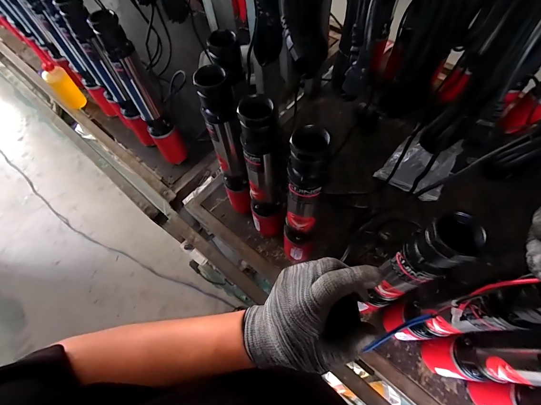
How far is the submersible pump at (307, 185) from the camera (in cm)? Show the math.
Edges: (310, 124), (297, 263)
Real span ≈ 26.8 cm
Apparent span = sqrt((310 - 297)^2 + (263 - 124)^2) = 140 px
Focal length ≈ 270 px
Depth = focal length * real span / apparent span = 270 * 26.8 / 140 = 51.7 cm
